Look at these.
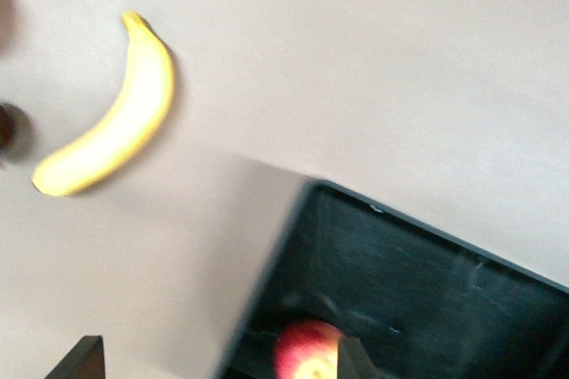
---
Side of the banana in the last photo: left.
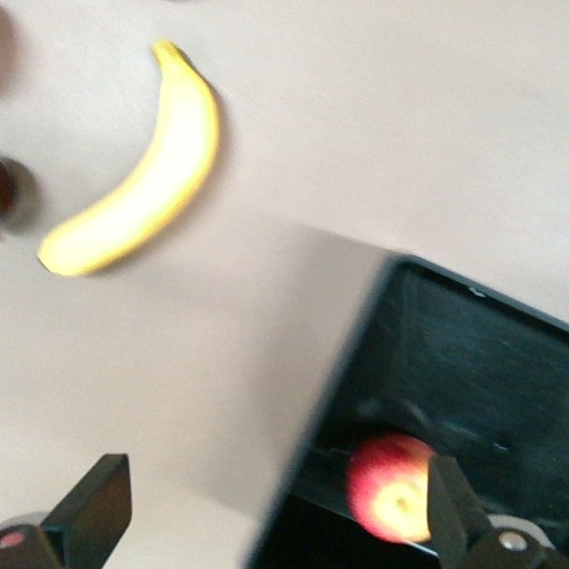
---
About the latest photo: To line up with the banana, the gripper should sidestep left.
